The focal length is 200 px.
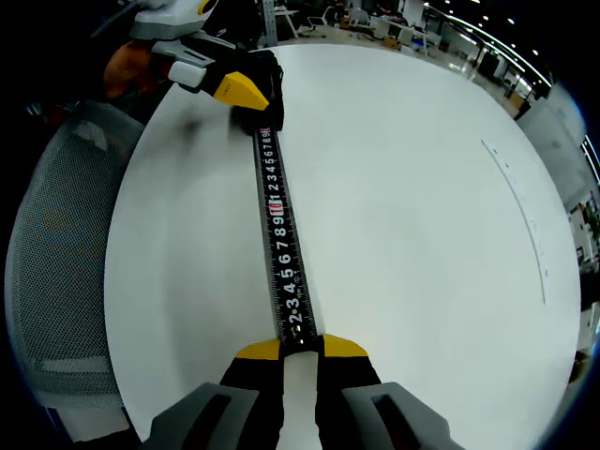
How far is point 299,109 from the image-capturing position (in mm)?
207

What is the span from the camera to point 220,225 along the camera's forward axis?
15.4cm

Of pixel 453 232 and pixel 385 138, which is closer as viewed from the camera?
pixel 453 232

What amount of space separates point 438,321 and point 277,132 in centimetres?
22.8

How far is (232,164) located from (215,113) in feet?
0.371

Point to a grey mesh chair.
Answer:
(66, 244)

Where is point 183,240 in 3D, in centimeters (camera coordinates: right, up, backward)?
(-10.3, -0.2, -15.0)

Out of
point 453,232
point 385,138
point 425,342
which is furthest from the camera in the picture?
point 385,138

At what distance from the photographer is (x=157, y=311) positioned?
128 mm

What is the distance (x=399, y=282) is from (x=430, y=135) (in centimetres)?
20.8

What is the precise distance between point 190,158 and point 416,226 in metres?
0.238

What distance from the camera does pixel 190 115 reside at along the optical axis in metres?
0.215

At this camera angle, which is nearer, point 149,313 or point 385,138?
point 149,313

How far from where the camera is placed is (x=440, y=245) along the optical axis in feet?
0.487

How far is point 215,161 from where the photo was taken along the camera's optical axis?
17.9cm

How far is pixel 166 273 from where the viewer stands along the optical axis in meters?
0.139

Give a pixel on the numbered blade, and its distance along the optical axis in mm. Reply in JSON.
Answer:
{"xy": [282, 244], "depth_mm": 126}

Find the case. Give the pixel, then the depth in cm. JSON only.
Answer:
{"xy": [258, 79], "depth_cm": 14.3}

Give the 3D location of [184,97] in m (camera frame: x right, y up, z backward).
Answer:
(-0.212, 0.252, -0.242)

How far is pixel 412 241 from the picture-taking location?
14.9 centimetres
